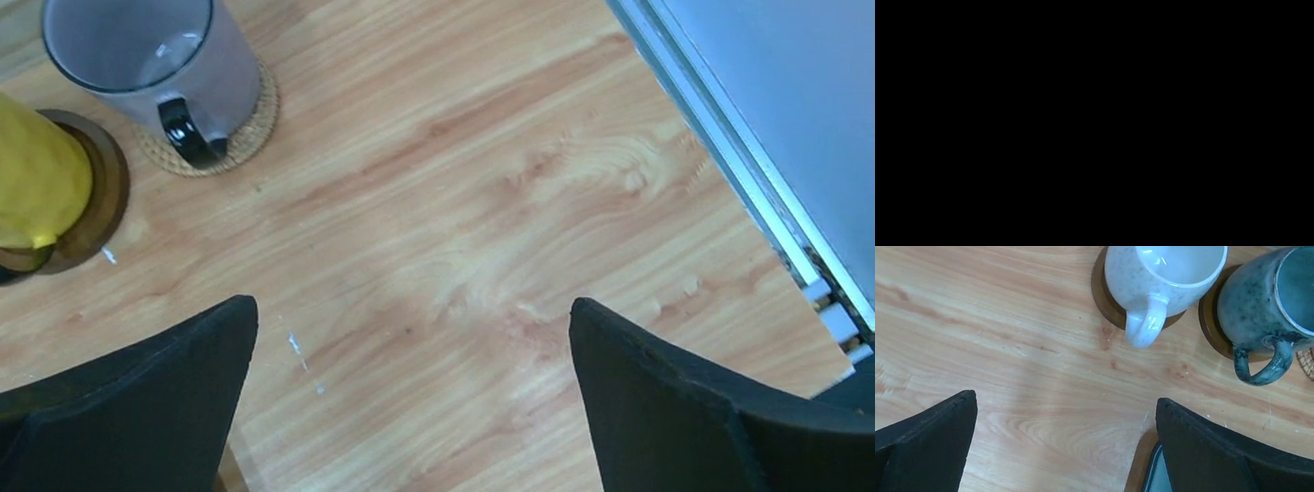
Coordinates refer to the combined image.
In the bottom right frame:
[request] sideways offset the dark brown coaster near (1101, 299) vs gripper
[reply] 33mm to the right
[request] sideways offset the grey cup near (1275, 299) vs gripper
[reply] 164mm to the right
[request] sideways offset the white cup near (1174, 247) vs gripper
[reply] 102mm to the right
[request] how far ahead of the gripper tips is the white cup near (1174, 247) along its axis
[reply] 201mm
[request] What's the approach-axis offset to the dark brown coaster near (1101, 299) from the fingertips?
[reply] 173mm
[request] After going 58mm forward, am I still short of the grey cup near (1275, 299)? Return a boolean.
[reply] True
